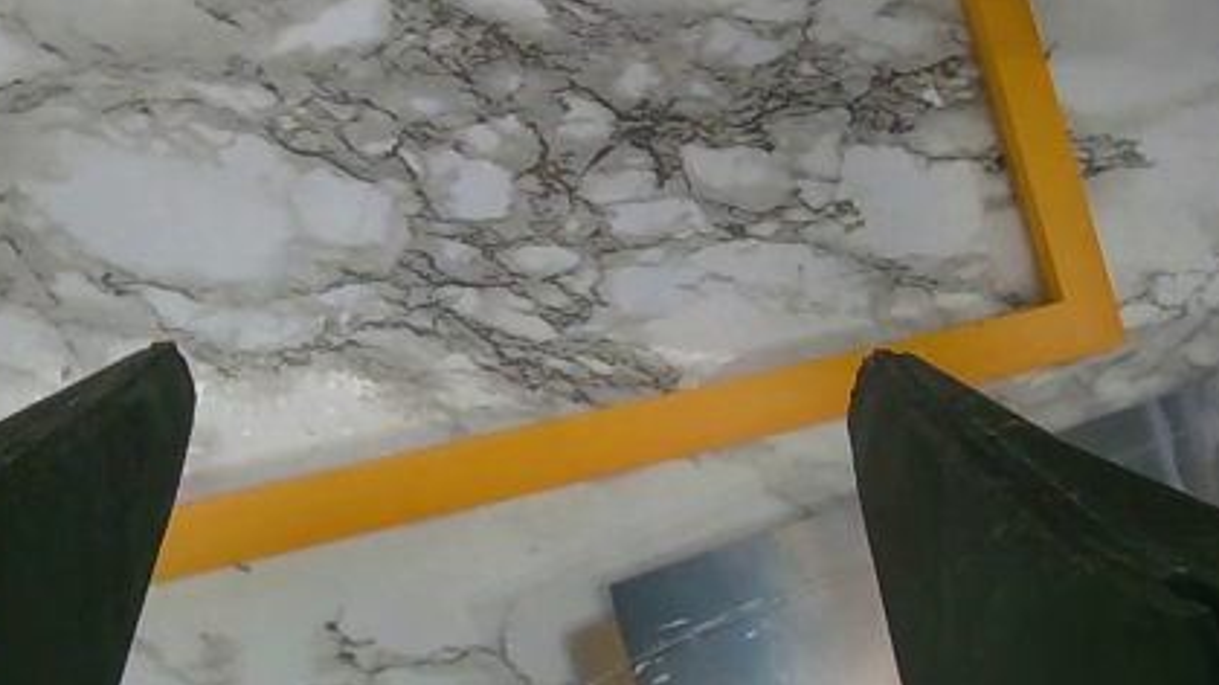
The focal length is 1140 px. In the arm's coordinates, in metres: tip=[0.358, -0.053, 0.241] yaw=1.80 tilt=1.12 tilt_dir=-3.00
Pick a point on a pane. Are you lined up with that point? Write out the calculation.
Pane: at (428, 21)
Going straight down, the gripper lands at: (424, 460)
Gap right in the picture ≈ -0.004 m
Gap up in the picture ≈ 0.148 m
Picture right, in the arm's axes = (cos(yaw), sin(yaw)) = (cos(1.80), sin(1.80)) = (-0.227, 0.974)
Picture up, in the arm's axes = (-sin(yaw), cos(yaw)) = (-0.974, -0.227)
Move = gap right × picture right + gap up × picture up = -0.004 × (-0.227, 0.974) + 0.148 × (-0.974, -0.227) = (-0.143, -0.037) m
Goal = tip + move = (0.358, -0.053) + (-0.143, -0.037) = (0.215, -0.090) m
Distance to move = √((-0.143)² + (-0.037)²) = 0.148 m
Lined up (within 0.02 m)? 0.148 ≥ 0.02, so no
